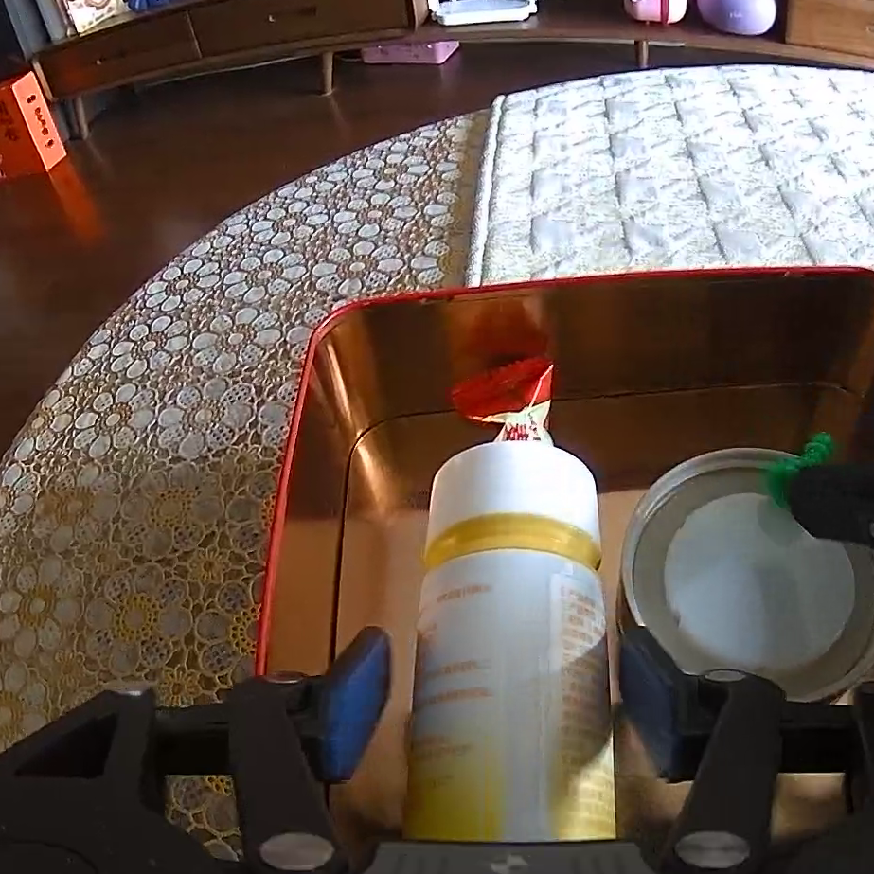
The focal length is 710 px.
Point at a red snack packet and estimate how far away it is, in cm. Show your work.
Pixel: (510, 395)
Edges: (451, 396), (550, 400)
Size in the image = sqrt((550 - 451)**2 + (400 - 396)**2) = 99 px
True size ~ 3.2 cm
Distance = focal length * true size / size in the image = 710 * 3.2 / 99 = 22.9 cm
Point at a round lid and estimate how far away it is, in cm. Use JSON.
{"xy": [726, 579], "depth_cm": 17.5}
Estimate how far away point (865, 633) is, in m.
0.160
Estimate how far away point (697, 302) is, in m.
0.203
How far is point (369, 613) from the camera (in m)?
0.206
